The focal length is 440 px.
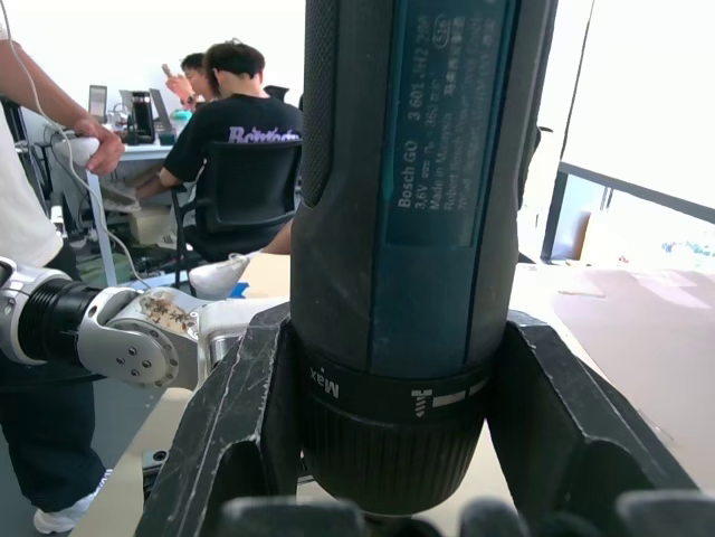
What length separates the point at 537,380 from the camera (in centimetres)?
6.6

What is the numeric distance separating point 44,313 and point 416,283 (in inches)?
11.84

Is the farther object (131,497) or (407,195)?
(131,497)

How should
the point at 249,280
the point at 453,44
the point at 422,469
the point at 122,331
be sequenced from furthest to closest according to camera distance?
the point at 249,280 → the point at 122,331 → the point at 422,469 → the point at 453,44

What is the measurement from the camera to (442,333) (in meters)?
0.067

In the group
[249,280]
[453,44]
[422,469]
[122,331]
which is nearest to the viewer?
[453,44]

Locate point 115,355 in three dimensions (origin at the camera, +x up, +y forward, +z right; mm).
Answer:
(-55, 266, -149)

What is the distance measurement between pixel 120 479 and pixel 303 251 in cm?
28.6

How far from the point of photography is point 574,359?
6.8cm

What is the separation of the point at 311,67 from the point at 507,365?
58 millimetres

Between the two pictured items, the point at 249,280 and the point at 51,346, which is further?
the point at 249,280

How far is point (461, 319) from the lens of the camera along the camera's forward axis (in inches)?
2.63

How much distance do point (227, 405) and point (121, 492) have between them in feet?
0.897

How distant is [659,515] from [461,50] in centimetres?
5.9

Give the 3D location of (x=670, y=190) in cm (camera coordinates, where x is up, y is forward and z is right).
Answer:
(16.9, 99.5, 71.5)

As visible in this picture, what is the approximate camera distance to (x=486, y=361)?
7.4 cm

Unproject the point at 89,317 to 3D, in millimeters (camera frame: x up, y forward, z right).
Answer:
(-32, 269, -166)

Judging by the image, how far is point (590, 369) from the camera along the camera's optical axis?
6.6 centimetres

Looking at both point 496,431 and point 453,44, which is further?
point 496,431

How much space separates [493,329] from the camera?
0.234 feet

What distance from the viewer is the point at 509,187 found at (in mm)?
63

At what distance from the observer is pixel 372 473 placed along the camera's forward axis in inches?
3.01

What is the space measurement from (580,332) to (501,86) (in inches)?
19.24
